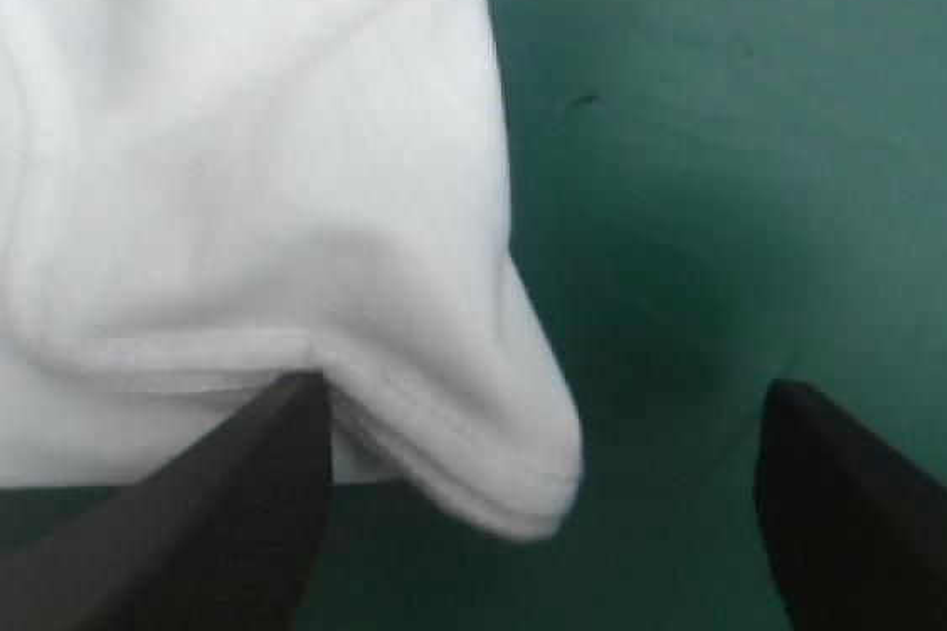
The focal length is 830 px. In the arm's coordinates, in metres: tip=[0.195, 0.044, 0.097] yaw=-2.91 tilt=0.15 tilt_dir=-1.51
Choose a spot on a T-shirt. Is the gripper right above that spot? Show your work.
T-shirt: at (254, 157)
Where the gripper would land: (545, 432)
Offset right in the image ≈ -0.042 m
Offset up in the image ≈ 0.040 m
Image right, in the arm's axes = (cos(yaw), sin(yaw)) = (cos(-2.91), sin(-2.91)) = (-0.973, -0.230)
Image up, in the arm's axes = (-sin(yaw), cos(yaw)) = (0.230, -0.973)
Move = offset right × image right + offset up × image up = -0.042 × (-0.973, -0.230) + 0.040 × (0.230, -0.973) = (0.050, -0.029) m
Goal = tip + move = (0.195, 0.044) + (0.050, -0.029) = (0.245, 0.015) m
Distance to move = √(0.050² + (-0.029)²) = 0.058 m
Lined up (within 0.02 m)? 0.058 ≥ 0.02, so no
